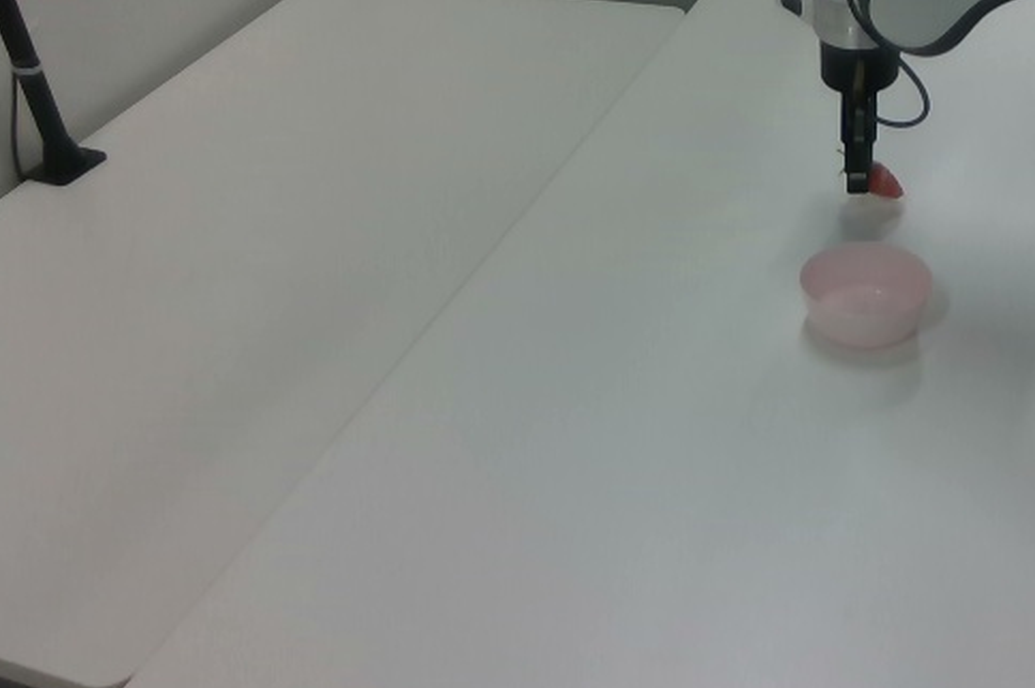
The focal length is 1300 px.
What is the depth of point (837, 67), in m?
1.203
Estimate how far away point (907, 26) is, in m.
1.024
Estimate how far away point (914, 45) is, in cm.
103.9
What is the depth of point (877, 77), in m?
1.204
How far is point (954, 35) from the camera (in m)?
1.027
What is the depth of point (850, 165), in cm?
125.1
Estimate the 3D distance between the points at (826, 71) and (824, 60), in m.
0.010
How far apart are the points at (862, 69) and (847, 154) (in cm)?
8.4
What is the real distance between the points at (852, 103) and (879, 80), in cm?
3.4
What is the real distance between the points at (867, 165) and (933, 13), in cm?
25.5
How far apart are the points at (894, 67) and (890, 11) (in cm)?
19.1
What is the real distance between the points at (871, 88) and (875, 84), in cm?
0.5
